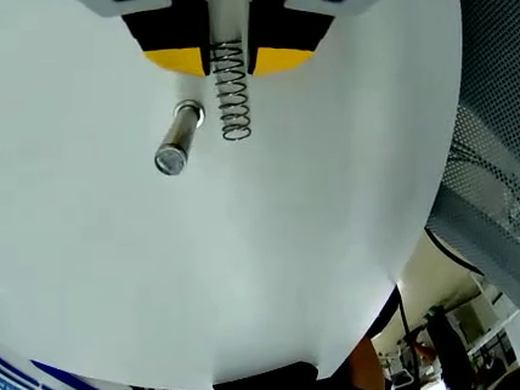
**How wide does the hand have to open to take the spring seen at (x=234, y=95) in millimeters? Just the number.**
16

